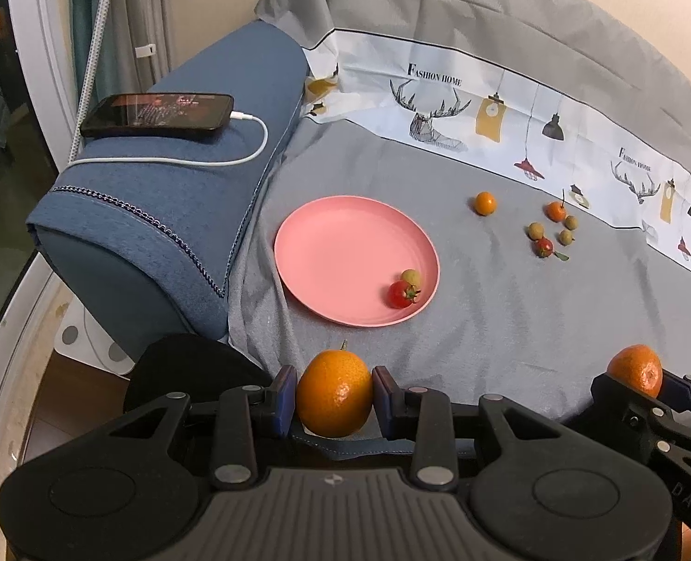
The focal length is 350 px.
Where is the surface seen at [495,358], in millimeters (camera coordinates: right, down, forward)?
(183, 94, 385)

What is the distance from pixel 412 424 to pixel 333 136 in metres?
0.570

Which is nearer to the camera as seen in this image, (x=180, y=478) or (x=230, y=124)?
(x=180, y=478)

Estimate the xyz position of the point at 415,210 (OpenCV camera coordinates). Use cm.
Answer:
(10.8, -10.8, 51.7)

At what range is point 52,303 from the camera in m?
0.769

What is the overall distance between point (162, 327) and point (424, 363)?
277 mm

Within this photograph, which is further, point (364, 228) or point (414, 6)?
point (414, 6)

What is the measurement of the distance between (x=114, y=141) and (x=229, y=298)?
0.674ft

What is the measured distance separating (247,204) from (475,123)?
0.575 m

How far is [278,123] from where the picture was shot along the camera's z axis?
475mm

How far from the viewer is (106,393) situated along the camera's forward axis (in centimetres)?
65.8

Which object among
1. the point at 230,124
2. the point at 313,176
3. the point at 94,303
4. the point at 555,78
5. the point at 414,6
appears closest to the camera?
the point at 94,303

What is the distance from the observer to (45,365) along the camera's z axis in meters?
0.664

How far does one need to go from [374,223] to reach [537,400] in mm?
316

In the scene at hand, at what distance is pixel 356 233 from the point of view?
1.482 ft

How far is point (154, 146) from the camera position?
27.2cm

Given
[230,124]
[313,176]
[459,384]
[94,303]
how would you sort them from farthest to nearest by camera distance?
[313,176] → [459,384] → [230,124] → [94,303]

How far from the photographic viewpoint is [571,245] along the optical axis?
539 mm

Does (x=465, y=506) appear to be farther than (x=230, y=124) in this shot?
No

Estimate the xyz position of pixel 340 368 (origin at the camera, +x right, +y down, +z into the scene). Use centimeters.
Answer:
(-0.2, 3.5, 13.4)

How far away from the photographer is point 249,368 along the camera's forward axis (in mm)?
323

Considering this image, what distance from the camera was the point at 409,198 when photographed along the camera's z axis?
20.92 inches

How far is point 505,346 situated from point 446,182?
0.312 metres
